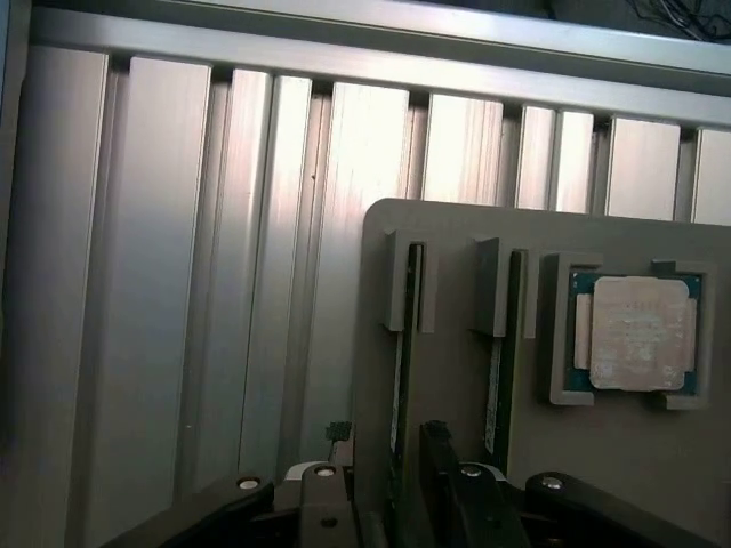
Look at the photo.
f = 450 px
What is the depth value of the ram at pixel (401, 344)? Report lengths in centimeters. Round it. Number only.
16

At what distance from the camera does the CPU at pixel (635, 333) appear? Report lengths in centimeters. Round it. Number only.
17

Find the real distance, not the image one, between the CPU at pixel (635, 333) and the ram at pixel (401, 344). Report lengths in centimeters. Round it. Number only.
9

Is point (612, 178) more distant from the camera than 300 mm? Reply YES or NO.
NO

